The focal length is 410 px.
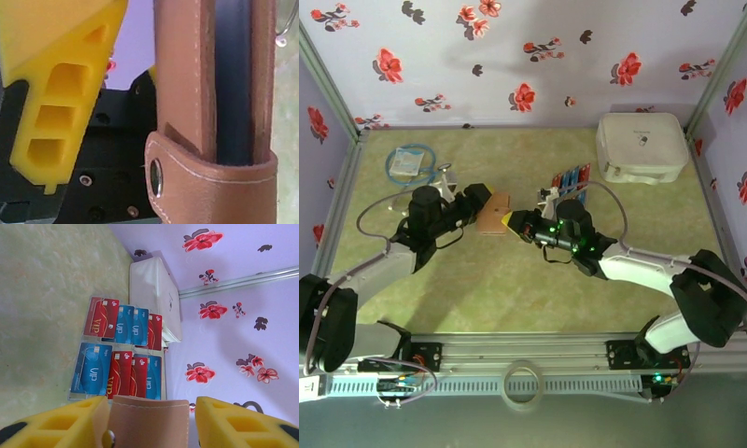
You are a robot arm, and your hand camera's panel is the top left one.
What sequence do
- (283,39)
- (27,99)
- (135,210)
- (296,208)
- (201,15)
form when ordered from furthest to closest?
(283,39)
(296,208)
(135,210)
(27,99)
(201,15)

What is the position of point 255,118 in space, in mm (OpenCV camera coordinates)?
(23, 1, 88)

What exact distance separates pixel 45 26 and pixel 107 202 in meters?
0.083

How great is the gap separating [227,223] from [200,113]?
24 mm

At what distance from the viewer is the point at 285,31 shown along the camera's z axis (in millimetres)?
435

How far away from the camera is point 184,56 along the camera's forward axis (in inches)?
3.70

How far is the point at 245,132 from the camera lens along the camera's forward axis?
0.090 m

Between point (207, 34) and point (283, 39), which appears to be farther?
point (283, 39)

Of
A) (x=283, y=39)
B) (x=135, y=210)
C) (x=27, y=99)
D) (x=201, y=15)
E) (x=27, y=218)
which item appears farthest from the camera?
(x=283, y=39)

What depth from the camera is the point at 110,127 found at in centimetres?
17.6

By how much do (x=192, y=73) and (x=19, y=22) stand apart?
0.043m

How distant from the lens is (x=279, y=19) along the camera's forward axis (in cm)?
46.1

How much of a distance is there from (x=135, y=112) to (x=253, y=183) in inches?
4.20

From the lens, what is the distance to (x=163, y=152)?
3.92 inches

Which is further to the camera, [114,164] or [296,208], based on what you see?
[296,208]

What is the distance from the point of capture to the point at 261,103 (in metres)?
0.088

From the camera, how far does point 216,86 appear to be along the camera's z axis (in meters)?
0.099

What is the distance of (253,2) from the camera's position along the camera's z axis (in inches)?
3.41

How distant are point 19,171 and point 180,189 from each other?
0.174ft

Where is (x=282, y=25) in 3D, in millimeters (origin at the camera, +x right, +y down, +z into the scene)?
(151, -98, 453)

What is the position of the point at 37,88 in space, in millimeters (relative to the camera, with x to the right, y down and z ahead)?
(-27, -6, 105)

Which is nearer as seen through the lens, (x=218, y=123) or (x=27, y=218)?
(x=218, y=123)
